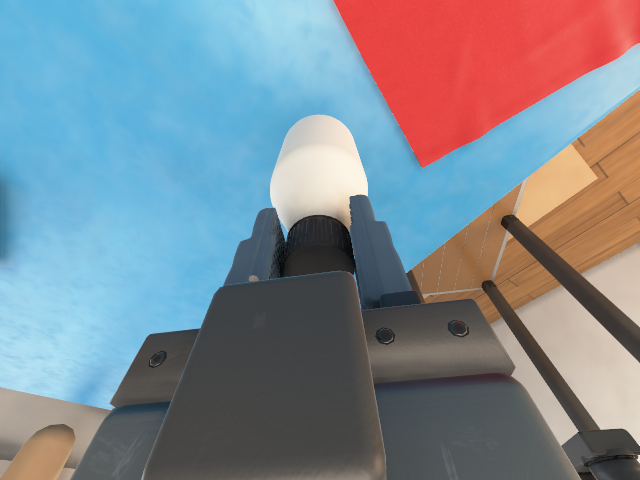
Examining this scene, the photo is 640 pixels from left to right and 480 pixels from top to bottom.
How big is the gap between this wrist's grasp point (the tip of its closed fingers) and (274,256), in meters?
0.038

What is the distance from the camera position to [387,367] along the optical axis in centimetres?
6.0

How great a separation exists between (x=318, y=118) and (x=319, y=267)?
16.3 centimetres

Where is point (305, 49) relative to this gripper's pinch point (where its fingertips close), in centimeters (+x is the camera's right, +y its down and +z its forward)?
(-1.5, -21.7, 15.8)

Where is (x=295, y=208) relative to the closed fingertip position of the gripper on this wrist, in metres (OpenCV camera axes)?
(-0.012, -0.008, 0.003)

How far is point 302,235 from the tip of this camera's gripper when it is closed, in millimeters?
27

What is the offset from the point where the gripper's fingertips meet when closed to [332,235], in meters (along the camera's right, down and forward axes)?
(0.009, 0.009, -0.024)

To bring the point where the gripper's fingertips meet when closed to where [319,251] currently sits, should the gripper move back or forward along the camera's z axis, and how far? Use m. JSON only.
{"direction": "back", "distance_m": 0.029}

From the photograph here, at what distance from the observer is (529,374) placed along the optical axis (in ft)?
5.097

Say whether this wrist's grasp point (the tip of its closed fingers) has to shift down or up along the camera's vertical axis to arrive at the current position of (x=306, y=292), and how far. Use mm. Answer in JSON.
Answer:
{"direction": "down", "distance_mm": 21}

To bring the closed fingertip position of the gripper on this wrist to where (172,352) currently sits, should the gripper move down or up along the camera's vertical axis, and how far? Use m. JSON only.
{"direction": "down", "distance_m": 0.042}

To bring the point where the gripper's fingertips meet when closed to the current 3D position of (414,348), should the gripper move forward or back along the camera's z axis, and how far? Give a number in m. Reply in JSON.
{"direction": "back", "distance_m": 0.095}

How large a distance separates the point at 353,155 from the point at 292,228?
0.080 metres

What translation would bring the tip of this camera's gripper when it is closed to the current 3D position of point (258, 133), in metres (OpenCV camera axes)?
(-0.085, -0.140, 0.216)

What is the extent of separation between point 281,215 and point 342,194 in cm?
4.4

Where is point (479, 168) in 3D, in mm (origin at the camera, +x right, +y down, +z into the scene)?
(248, -111, 410)

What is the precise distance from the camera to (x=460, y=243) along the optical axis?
124.2 centimetres

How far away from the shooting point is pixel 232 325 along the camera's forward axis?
4.9cm

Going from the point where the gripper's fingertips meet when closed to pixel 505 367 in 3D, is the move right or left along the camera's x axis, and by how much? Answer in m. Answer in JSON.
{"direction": "right", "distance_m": 0.042}

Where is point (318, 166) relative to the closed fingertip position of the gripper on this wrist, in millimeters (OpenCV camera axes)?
(1, -36, 12)
